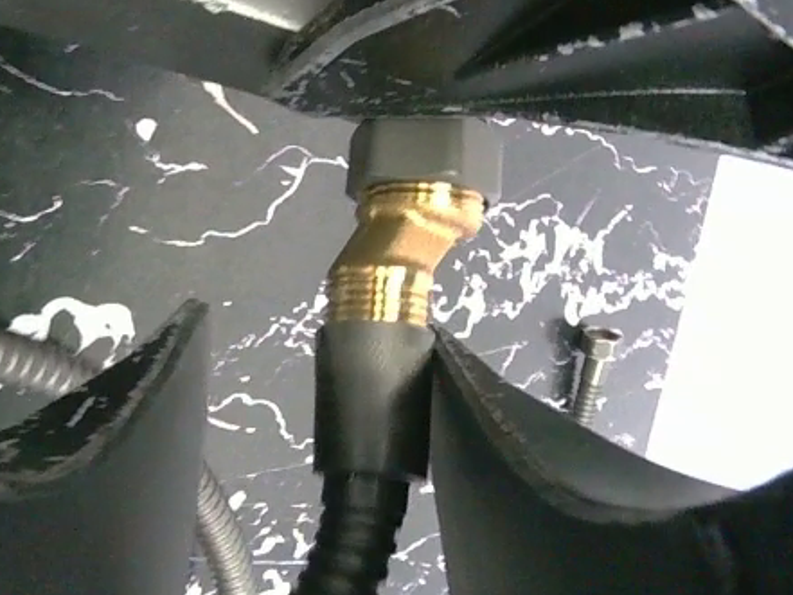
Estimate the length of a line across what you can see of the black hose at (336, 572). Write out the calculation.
Actual span ≈ 1.1 cm
Edges: (309, 561), (377, 589)
Span in pixels = √((377 − 309)² + (589 − 561)²) = 74 px
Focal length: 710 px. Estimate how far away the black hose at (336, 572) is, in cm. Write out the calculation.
Distance = focal length × actual span / span in pixels = 710 × 1.1 / 74 = 10.6 cm
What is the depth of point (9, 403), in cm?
18.4
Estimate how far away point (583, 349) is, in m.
0.426
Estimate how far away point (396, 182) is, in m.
0.131
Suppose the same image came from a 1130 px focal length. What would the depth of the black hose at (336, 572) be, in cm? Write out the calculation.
Distance = focal length × actual span / span in pixels = 1130 × 1.1 / 74 = 16.8 cm
